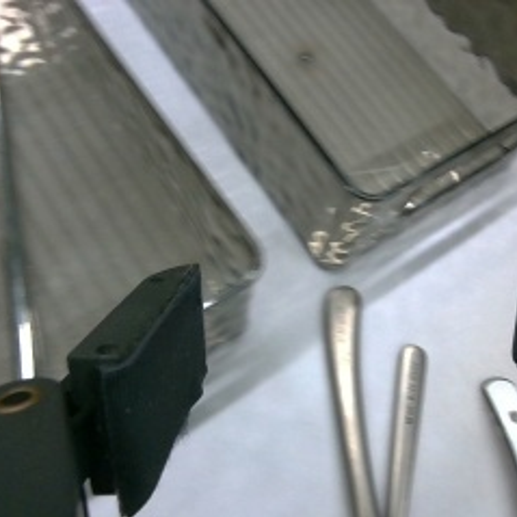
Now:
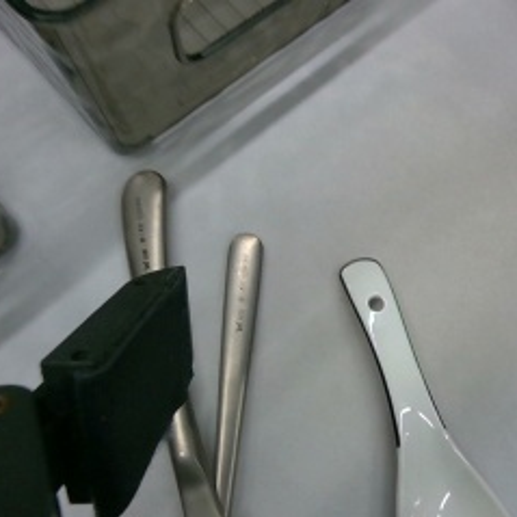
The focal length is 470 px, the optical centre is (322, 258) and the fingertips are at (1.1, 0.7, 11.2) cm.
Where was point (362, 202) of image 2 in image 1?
[500, 332]
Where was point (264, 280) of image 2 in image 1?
[426, 384]
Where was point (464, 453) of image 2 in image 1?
out of view
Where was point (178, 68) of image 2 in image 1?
[393, 218]
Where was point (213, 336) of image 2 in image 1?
[385, 424]
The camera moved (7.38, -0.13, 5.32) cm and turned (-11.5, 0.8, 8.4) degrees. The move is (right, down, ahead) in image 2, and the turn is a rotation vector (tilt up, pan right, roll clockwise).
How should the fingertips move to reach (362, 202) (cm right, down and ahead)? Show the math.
Same point in image 1: (500, 332)
Lens distortion: small
Without the rotation = (500, 332) rotated by (11.5, -0.8, -8.4) degrees = (493, 211)
Disparity in x = 493 - 362 = 131 px
Pixels from centre = 493 - 322 = 171 px
Depth = (focal length × move right - pixels from centre × move ahead) / disparity = (470 × 7.38 - 171 × 5.32) / 131 = (3468.6 - 909.72) / 131 = 2558.88 / 131 = 19.5 cm
Right of the camera = (x - centre x) × depth / focal length = (362 - 322) × 19.5 / 470 = 1.7 cm
Down from the camera = (y - centre y) × depth / focal length = (202 - 258) × 19.5 / 470 = -2.3 cm
From the fingertips = (right, down, depth) - fingertips = (1.7, -2.3, 19.5) - (1.1, 0.7, 11.2) = (0.6, -3.0, 8.3) cm
Between the fingers? no
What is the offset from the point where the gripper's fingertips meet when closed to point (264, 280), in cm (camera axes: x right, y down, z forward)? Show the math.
Same point in image 1: (426, 384)
Lens distortion: small
Without the rotation = (426, 384) rotated by (11.5, -0.8, -8.4) degrees = (426, 272)
Disparity in x = 426 - 264 = 162 px
Pixels from centre = 426 - 322 = 104 px
Depth = (focal length × move right - pixels from centre × move ahead) / disparity = (470 × 7.38 - 104 × 5.32) / 162 = (3468.6 - 553.28) / 162 = 2915.32 / 162 = 18.0 cm
Right of the camera = (x - centre x) × depth / focal length = (264 - 322) × 18.0 / 470 = -2.2 cm
Down from the camera = (y - centre y) × depth / focal length = (280 - 258) × 18.0 / 470 = 0.8 cm
From the fingertips = (right, down, depth) - fingertips = (-2.2, 0.8, 18.0) - (1.1, 0.7, 11.2) = (-3.3, 0.1, 6.8) cm
Between the fingers? no
